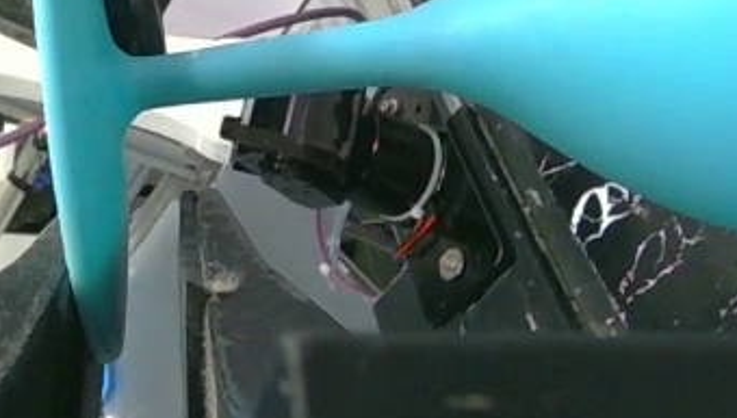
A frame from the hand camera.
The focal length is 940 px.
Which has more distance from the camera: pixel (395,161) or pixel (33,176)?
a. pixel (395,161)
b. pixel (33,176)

b. pixel (33,176)

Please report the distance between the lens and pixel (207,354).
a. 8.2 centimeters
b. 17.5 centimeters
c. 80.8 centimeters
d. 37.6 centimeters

a. 8.2 centimeters

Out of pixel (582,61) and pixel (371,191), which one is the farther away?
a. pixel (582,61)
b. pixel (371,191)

b. pixel (371,191)

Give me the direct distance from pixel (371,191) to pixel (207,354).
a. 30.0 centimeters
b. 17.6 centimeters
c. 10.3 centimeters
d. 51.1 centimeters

d. 51.1 centimeters

